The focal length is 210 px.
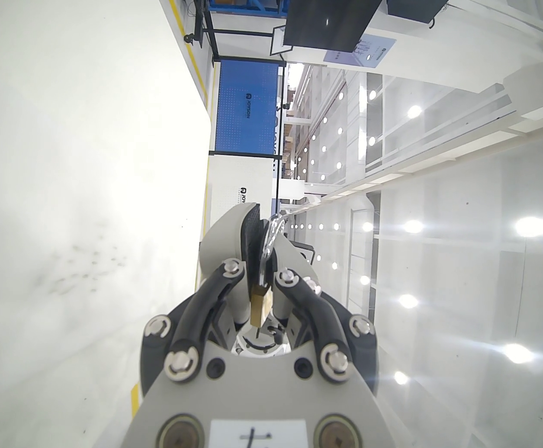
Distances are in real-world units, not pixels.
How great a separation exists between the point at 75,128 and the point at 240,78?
3472mm

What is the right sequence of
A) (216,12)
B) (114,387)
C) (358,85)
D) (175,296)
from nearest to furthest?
1. (114,387)
2. (175,296)
3. (216,12)
4. (358,85)

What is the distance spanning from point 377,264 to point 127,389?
5.89m

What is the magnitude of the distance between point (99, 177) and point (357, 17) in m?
2.69

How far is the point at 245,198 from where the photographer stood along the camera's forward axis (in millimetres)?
3030

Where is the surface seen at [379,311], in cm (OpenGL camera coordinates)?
(263.9, -214.0, -504.6)

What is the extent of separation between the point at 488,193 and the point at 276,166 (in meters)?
3.68

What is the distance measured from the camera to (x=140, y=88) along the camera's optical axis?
0.831 ft

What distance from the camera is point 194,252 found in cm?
60.4

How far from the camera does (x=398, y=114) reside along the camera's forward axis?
14.726 ft

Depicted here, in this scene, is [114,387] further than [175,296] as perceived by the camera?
No

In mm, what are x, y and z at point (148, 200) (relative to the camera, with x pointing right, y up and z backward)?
(-188, 36, -307)

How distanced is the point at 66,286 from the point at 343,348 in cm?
23.2

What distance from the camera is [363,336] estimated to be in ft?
0.24

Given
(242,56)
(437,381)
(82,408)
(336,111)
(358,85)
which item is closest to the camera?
(82,408)

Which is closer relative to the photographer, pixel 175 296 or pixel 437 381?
pixel 175 296

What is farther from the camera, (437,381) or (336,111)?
(336,111)

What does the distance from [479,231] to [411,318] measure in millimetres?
2135

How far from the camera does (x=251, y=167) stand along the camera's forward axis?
119.32 inches

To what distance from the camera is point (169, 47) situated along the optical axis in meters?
0.31

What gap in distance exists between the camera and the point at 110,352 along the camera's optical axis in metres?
0.24

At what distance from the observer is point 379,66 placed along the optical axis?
9.869 feet

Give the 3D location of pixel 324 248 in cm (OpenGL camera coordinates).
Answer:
(182.4, -85.1, -721.8)
